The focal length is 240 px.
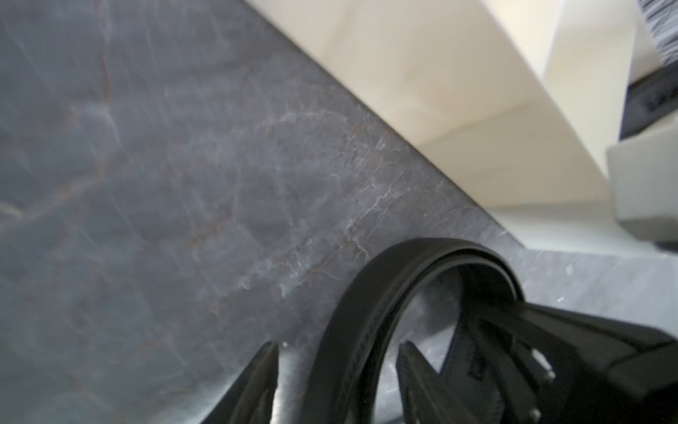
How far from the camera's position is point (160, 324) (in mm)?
92

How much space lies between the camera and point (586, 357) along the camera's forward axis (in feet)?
0.280

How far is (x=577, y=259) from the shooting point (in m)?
0.240

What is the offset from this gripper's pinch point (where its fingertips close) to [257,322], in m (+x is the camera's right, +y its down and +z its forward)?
(-0.036, -0.005, 0.012)

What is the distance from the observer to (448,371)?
0.510 feet

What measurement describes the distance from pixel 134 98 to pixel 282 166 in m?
0.060

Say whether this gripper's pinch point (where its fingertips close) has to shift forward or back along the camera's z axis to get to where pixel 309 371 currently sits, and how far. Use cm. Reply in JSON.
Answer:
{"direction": "forward", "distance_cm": 2.1}

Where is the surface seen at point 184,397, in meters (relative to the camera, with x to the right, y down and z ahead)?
(-0.061, 0.068, 0.094)

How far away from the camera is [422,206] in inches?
5.99

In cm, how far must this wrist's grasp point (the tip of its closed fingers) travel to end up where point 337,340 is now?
1.7

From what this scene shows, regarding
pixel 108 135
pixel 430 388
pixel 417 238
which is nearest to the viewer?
pixel 430 388

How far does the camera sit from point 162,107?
95mm

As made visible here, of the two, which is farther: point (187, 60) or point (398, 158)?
point (398, 158)

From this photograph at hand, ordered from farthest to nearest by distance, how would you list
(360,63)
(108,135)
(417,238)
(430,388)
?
(417,238)
(360,63)
(108,135)
(430,388)

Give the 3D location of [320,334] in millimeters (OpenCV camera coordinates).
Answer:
(-8, 57, 119)

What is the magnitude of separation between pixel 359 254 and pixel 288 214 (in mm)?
45

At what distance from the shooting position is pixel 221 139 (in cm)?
10.4

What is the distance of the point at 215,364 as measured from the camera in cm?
9.9

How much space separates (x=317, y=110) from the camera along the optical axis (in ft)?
0.405

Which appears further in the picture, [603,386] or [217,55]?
[217,55]

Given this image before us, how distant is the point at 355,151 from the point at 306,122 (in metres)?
0.030

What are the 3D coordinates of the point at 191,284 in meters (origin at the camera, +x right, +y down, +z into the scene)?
(-0.059, 0.027, 0.097)

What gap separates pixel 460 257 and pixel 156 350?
5.62 inches

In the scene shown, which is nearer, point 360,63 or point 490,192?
point 360,63

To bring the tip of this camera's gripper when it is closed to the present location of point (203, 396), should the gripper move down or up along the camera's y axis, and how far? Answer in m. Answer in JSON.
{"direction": "down", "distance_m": 0.020}

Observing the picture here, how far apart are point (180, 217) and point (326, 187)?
0.066 metres

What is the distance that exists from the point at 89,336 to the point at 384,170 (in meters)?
0.144
